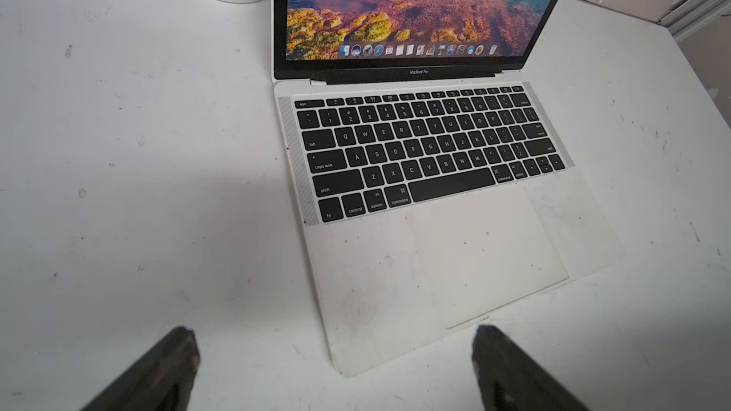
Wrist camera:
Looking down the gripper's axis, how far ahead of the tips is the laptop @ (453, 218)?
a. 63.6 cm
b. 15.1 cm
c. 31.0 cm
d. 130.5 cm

b. 15.1 cm

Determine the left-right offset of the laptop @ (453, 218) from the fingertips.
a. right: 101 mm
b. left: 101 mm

a. right: 101 mm

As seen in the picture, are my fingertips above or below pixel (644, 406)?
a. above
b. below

a. above

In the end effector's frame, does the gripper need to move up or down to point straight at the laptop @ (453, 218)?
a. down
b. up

a. down

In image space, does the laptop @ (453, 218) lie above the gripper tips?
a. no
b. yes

b. yes

